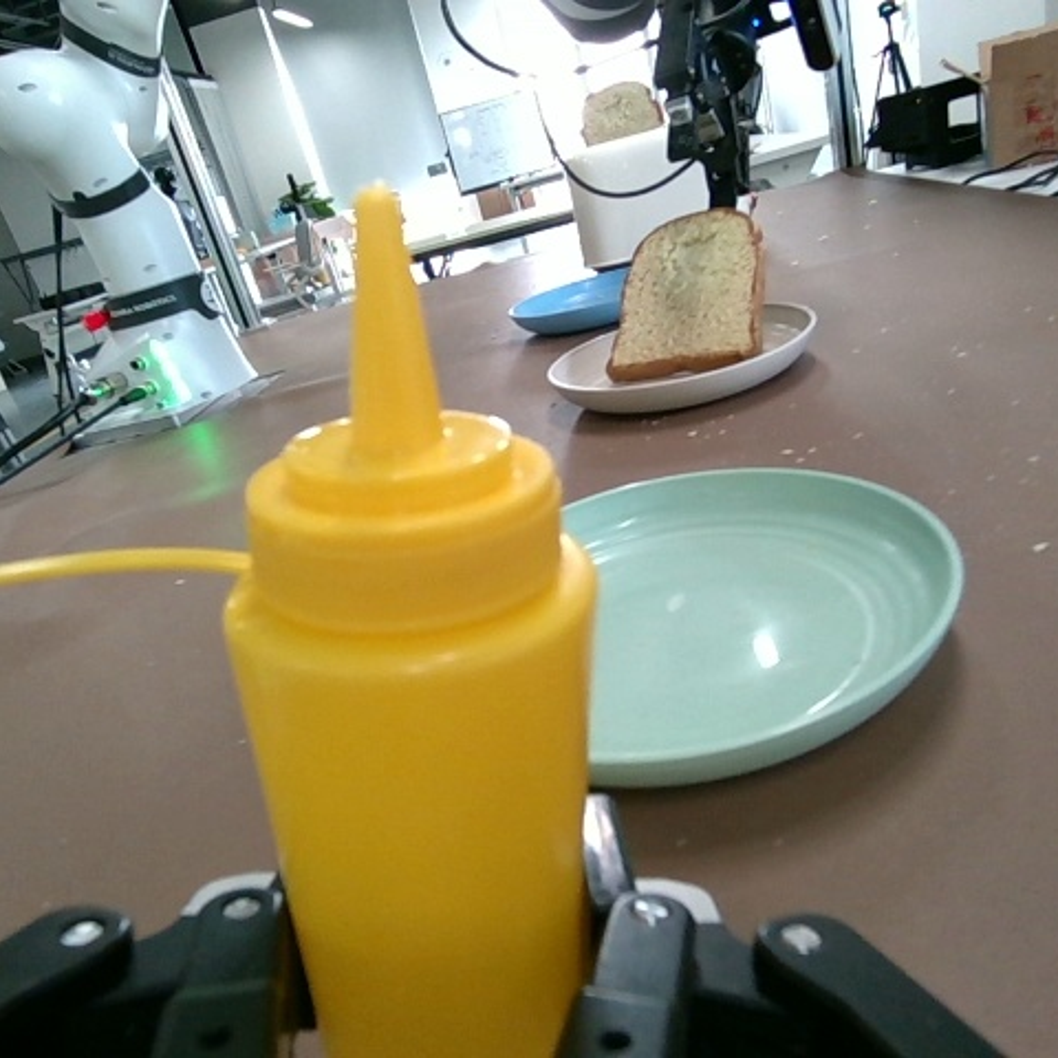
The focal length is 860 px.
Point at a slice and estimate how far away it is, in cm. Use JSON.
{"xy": [693, 296], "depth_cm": 64.0}
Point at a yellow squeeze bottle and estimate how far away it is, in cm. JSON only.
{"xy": [408, 616], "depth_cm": 8.5}
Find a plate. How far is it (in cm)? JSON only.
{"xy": [776, 600], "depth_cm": 32.6}
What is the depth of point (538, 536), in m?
0.090
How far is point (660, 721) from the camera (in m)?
0.278
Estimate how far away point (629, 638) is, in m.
0.330
